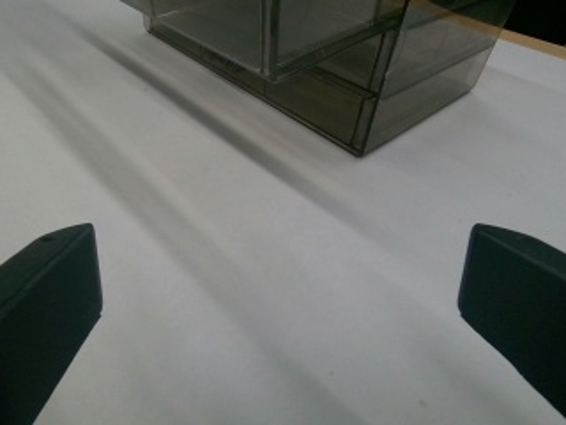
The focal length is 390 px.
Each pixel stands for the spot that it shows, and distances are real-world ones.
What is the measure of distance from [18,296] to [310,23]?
127mm

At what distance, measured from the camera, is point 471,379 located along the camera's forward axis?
133mm

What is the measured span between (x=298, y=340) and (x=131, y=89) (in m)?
0.206

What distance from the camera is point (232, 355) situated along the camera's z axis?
5.07 inches

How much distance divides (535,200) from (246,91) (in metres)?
0.180

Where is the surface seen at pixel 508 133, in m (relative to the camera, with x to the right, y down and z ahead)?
(0.141, -0.049, 0.254)

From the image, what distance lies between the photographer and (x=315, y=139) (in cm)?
23.0

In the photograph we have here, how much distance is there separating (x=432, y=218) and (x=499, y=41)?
0.283 metres

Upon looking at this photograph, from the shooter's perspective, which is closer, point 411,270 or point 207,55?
point 411,270

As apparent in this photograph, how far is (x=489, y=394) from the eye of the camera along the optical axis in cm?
13.0

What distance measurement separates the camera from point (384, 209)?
0.190m

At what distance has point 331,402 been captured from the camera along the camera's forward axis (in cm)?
12.2

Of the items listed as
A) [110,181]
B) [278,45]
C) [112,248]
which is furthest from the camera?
[110,181]

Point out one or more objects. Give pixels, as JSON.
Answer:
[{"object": "box", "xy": [333, 54]}]

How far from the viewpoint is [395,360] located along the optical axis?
13.5 cm

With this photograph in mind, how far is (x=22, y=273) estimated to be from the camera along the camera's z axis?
0.061m

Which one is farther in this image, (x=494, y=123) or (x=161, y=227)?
(x=494, y=123)

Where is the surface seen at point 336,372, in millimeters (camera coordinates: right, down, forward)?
(18, 53, 129)
